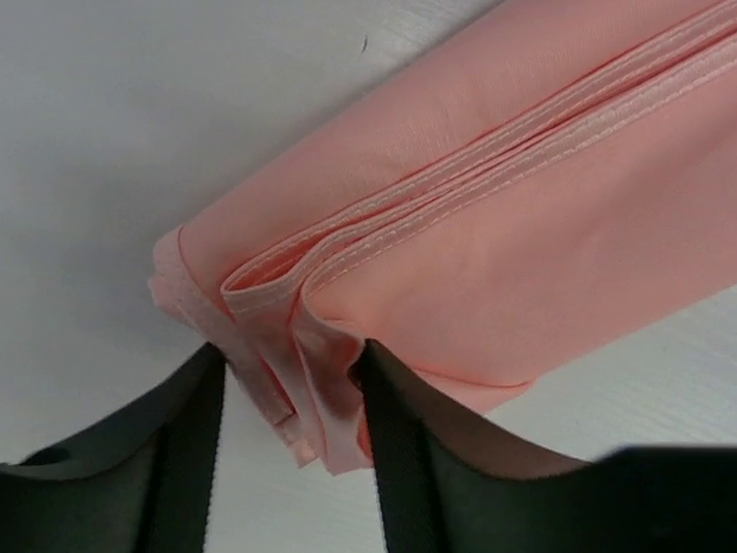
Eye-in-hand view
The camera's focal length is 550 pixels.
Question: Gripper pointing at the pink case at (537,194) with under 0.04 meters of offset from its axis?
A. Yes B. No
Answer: B.

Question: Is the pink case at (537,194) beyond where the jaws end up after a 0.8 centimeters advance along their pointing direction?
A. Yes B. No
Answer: A.

